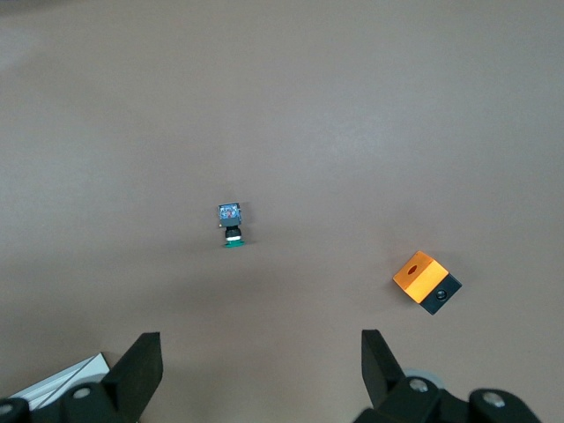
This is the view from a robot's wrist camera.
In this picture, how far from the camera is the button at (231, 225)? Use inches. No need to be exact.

The depth is 24 in.

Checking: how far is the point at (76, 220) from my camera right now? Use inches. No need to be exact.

The camera is 25 in from the point at (76, 220).

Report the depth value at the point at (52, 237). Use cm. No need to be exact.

Roughly 65 cm.

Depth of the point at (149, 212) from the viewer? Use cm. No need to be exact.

Close to 64 cm.

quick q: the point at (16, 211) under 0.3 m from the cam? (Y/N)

N

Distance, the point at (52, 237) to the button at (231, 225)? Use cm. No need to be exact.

Best guess: 36 cm.

